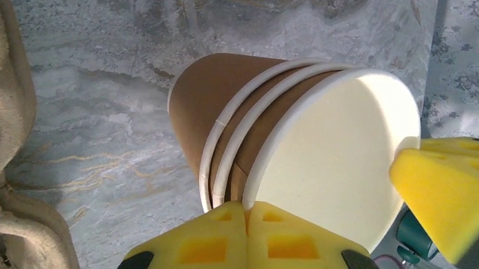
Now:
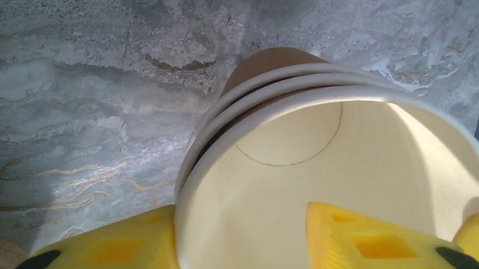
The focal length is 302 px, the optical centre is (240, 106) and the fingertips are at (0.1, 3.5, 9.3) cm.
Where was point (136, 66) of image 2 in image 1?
[142, 73]
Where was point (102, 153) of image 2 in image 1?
[111, 144]
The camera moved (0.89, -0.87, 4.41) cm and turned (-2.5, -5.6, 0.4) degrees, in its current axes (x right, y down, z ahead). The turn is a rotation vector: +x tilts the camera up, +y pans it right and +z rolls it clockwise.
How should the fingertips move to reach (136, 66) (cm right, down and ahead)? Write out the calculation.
Same point in image 1: (142, 73)
Lens distortion: small
With the camera's turn undone = (142, 73) rotated by (2.5, 5.6, -0.4) degrees = (173, 61)
Parallax in x = 173 - 136 = 37 px
Pixels from centre = 173 - 240 = -67 px
Depth = (focal length · move right - pixels from centre · move ahead) / parallax = (302 · 0.89 - (-67) · 4.41) / 37 = (268.78 - (-295.47)) / 37 = 564.25 / 37 = 15.2 cm
Right of the camera = (x - centre x) · depth / focal length = (136 - 240) · 15.2 / 302 = -5.2 cm
Down from the camera = (y - centre y) · depth / focal length = (66 - 106) · 15.2 / 302 = -2.0 cm
From the fingertips = (right, down, depth) - fingertips = (-5.2, -2.0, 15.2) - (0.1, 3.5, 9.3) = (-5.3, -5.5, 5.9) cm
Between the fingers? no
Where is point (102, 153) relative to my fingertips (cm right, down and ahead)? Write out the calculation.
Same point in image 1: (111, 144)
Lens distortion: small
With the camera's turn undone = (111, 144) rotated by (2.5, 5.6, -0.4) degrees = (145, 130)
Parallax in x = 145 - 102 = 43 px
Pixels from centre = 145 - 240 = -95 px
Depth = (focal length · move right - pixels from centre · move ahead) / parallax = (302 · 0.89 - (-95) · 4.41) / 43 = (268.78 - (-418.95)) / 43 = 687.73 / 43 = 16.0 cm
Right of the camera = (x - centre x) · depth / focal length = (102 - 240) · 16.0 / 302 = -7.3 cm
Down from the camera = (y - centre y) · depth / focal length = (153 - 106) · 16.0 / 302 = 2.5 cm
From the fingertips = (right, down, depth) - fingertips = (-7.3, 2.5, 16.0) - (0.1, 3.5, 9.3) = (-7.4, -1.0, 6.7) cm
Between the fingers? no
